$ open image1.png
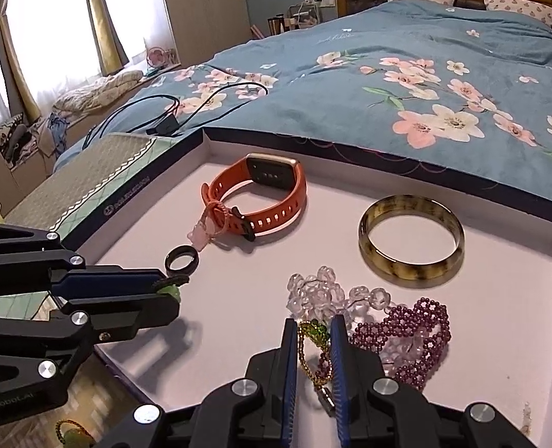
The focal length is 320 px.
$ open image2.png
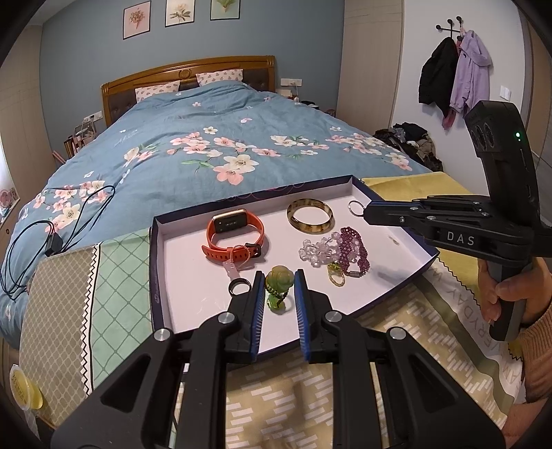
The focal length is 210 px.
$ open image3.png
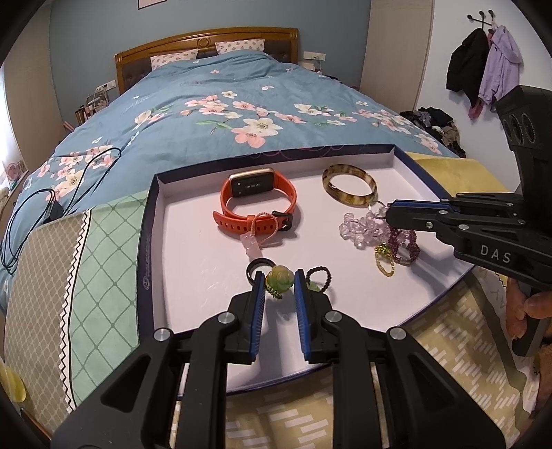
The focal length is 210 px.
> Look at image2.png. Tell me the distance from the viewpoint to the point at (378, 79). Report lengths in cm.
approx. 160.6 cm
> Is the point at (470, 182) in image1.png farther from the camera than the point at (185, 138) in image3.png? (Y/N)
N
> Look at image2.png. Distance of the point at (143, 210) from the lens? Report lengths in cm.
approx. 37.5 cm
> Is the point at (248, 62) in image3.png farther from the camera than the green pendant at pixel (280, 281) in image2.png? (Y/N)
Y
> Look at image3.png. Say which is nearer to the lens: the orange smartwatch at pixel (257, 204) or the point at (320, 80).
the orange smartwatch at pixel (257, 204)
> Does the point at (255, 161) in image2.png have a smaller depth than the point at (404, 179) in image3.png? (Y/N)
N
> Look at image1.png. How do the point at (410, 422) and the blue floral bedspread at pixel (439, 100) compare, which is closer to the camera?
the point at (410, 422)
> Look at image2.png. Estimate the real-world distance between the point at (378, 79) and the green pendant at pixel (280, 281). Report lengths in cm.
approx. 232.0 cm
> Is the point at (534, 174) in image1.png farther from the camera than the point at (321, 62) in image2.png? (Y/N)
N
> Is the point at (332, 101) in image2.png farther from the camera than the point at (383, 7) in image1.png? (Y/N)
Y
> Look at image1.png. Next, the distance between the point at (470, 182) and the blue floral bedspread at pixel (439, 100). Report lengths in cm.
approx. 36.2 cm
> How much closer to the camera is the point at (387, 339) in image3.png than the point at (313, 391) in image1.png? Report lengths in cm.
5.7 cm
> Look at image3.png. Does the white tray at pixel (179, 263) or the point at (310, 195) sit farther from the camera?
the point at (310, 195)
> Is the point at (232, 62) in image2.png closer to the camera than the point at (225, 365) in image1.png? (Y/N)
N
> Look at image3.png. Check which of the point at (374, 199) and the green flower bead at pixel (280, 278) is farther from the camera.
the point at (374, 199)
